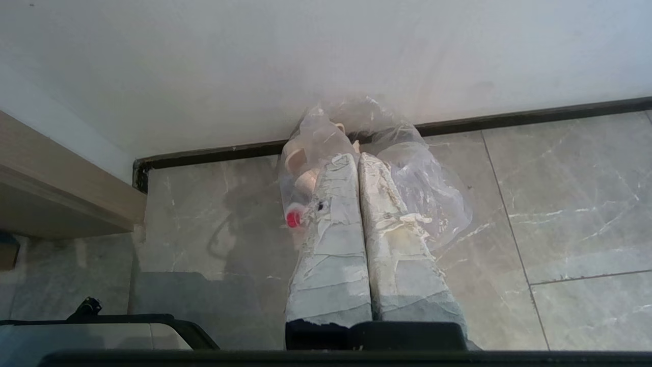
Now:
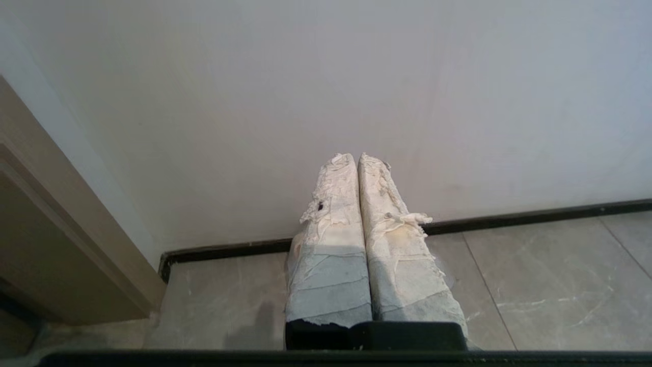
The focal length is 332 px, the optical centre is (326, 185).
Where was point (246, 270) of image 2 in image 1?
[233, 177]
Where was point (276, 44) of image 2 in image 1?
out of view
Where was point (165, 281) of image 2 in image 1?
[143, 191]
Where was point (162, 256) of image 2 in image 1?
[134, 164]
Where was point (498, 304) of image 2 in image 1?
[510, 214]
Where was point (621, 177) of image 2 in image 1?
out of view
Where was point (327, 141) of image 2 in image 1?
[323, 25]
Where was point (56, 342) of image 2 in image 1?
[42, 257]
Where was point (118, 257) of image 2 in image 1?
[73, 183]
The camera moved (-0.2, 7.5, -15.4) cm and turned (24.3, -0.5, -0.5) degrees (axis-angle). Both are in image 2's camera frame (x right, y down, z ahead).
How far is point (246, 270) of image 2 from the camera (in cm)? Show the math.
Same point in image 1: (233, 177)
Lens distortion: small
Corrected for the turn = (233, 177) rotated by (-24.3, 0.5, 0.5) degrees = (228, 324)
Parallax in y = 324 - 270 = 54 px
Pixels from centre = 324 - 185 = 139 px
Depth = (focal length × move down - pixels from centre × move ahead) / parallax = (332 × 7.5 - 139 × (-15.4)) / 54 = (2490 - (-2140.6)) / 54 = 4630.6 / 54 = 85.8 cm
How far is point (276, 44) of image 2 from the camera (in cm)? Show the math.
Same point in image 1: out of view, so can't triangulate
Depth ≈ 53.0 cm
